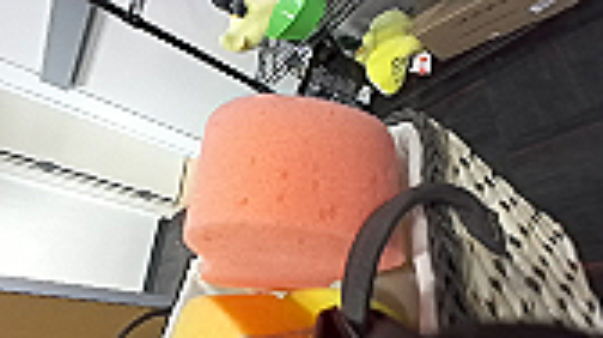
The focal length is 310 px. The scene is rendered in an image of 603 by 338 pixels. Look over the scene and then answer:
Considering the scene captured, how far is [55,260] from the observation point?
2437mm

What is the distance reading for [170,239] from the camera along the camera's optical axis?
300.8cm

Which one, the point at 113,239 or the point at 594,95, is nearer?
the point at 594,95

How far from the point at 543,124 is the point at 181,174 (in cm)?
300.9

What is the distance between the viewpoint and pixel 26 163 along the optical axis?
95.78 inches

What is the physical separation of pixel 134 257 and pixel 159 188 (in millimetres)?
652

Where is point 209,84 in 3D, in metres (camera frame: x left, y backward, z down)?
(0.411, -1.554, -0.433)

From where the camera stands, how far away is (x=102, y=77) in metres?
1.498

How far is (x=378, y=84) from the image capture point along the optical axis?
1.033 meters

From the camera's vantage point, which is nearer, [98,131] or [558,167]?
[558,167]

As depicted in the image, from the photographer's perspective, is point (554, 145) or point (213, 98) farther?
point (213, 98)

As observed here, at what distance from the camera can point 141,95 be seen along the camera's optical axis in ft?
5.270

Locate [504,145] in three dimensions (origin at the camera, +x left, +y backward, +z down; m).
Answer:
(-0.628, -0.925, -0.078)

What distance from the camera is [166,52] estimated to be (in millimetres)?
1387

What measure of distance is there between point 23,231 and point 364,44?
2.775m

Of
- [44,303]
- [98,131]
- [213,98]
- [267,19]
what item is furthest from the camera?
[98,131]

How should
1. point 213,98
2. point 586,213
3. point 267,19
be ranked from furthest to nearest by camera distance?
1. point 213,98
2. point 267,19
3. point 586,213

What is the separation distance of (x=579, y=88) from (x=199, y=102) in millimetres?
1517

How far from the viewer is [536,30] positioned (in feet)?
3.117

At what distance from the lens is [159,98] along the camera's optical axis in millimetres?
1636

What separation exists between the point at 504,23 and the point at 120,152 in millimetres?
2604

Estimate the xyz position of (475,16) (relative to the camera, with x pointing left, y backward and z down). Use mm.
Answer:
(-457, -779, -389)

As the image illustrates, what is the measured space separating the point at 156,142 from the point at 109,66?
22.41 inches
